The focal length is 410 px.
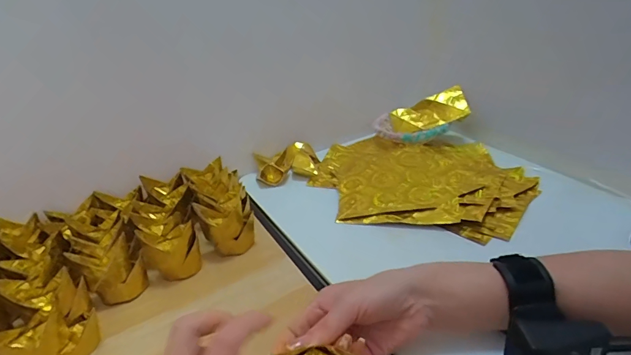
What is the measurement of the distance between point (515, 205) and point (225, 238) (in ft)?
1.17

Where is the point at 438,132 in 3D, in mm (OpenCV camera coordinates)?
(198, -72, 654)

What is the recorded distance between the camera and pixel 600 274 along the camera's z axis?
0.33 metres

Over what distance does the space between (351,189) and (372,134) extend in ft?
0.60

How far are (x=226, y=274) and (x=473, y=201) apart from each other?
311mm

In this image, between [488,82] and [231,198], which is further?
[488,82]

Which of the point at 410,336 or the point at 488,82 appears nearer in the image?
the point at 410,336

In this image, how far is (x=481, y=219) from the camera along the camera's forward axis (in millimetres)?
474

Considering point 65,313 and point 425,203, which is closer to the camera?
point 65,313

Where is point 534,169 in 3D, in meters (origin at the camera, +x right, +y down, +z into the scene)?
(0.310, -0.012, 0.574)

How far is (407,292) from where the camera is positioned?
32.2 centimetres

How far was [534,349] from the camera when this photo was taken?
0.28 metres

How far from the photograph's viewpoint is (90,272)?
417 millimetres

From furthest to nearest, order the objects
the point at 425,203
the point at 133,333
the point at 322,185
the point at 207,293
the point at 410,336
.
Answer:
1. the point at 322,185
2. the point at 425,203
3. the point at 207,293
4. the point at 133,333
5. the point at 410,336

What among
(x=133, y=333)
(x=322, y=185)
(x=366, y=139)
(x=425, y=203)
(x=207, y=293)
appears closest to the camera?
(x=133, y=333)

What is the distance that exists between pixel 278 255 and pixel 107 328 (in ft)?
0.62

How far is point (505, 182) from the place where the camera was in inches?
21.47

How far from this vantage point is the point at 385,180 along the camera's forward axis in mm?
563

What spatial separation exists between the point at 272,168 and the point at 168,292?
0.24m

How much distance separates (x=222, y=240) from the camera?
0.47 meters

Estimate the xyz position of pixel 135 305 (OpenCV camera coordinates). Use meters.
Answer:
(-0.192, 0.137, 0.432)

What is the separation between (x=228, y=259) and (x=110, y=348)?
15.0 cm

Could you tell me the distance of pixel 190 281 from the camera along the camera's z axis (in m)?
0.46
